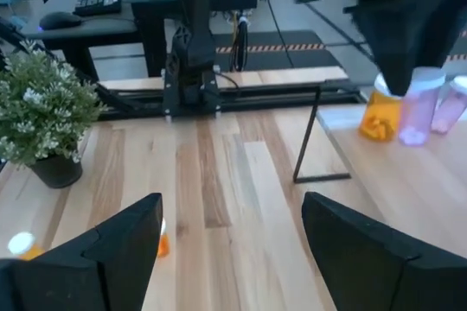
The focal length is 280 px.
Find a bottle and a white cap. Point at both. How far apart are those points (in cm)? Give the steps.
Bottle: at (464, 91), depth: about 28.9 cm
White cap: at (20, 244), depth: about 33.2 cm
Difference across the image: about 52.3 cm
Depth difference = 33.2 - 28.9 = 4.3 cm
Total distance = sqrt(difference across the image^2 + depth difference^2) = sqrt(52.3^2 + 4.3^2) = 52.5 cm
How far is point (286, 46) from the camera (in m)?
2.835
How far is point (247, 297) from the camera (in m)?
0.340
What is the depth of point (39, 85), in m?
0.360
